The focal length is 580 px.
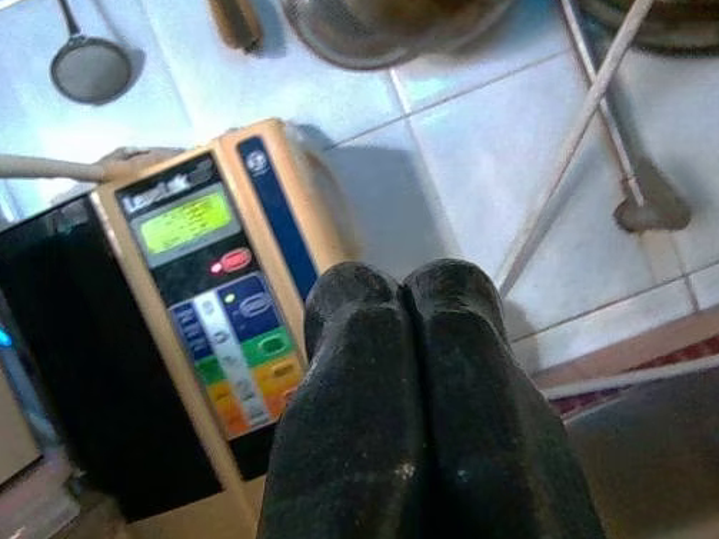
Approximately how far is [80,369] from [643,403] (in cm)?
42.2

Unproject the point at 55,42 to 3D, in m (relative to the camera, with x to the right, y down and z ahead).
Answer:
(-0.285, -0.213, 0.534)

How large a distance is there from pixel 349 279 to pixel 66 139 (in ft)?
1.775

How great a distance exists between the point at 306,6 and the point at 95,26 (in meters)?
0.203

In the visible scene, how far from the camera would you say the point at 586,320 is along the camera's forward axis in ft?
1.789

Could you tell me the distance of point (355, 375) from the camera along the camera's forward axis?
6.5cm

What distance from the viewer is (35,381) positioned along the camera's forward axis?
0.401 metres

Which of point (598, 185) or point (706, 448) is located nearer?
point (706, 448)

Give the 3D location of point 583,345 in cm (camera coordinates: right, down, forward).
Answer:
(21.4, 7.2, 54.7)

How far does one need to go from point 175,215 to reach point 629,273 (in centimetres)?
41.3

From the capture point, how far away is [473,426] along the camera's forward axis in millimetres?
61

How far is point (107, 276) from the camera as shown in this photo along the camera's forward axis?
1.262ft

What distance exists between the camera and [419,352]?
0.074 m

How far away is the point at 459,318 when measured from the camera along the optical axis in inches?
3.02

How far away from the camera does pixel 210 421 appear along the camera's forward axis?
1.281 ft

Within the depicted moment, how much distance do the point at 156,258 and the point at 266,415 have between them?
0.129 metres

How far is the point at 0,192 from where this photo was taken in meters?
0.546

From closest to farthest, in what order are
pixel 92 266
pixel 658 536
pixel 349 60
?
pixel 92 266 → pixel 658 536 → pixel 349 60

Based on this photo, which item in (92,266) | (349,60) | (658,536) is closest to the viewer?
(92,266)

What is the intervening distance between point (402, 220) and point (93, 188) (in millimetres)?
272

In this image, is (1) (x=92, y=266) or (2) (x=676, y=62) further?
(2) (x=676, y=62)

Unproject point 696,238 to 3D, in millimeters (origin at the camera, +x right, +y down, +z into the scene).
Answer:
(319, -30, 539)
